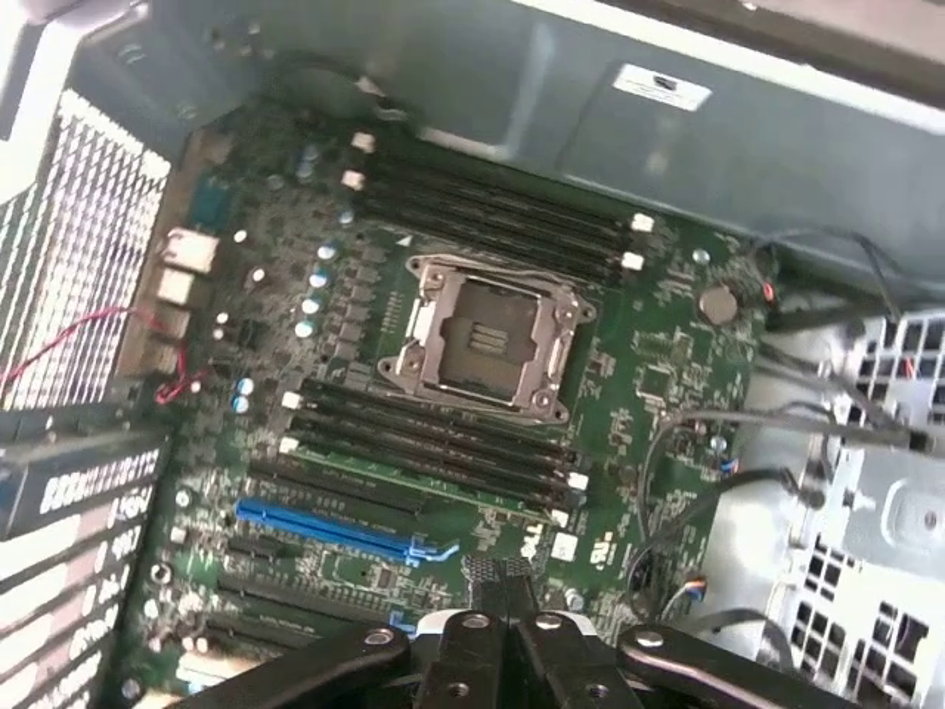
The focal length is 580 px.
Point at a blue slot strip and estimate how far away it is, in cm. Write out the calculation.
Position in the image: (334, 528)
Edges: (235, 510), (449, 558)
Apparent size = √((449 − 235)² + (558 − 510)²) = 219 px
Physical size ≈ 11.0 cm
Distance = focal length × physical size ÷ apparent size = 580 × 11.0 ÷ 219 = 29.1 cm
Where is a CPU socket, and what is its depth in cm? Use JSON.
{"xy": [482, 334], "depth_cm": 30.8}
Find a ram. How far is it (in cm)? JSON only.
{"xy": [437, 483], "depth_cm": 28.9}
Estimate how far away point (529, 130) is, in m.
0.267
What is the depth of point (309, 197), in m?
0.307
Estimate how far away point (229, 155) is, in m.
0.284
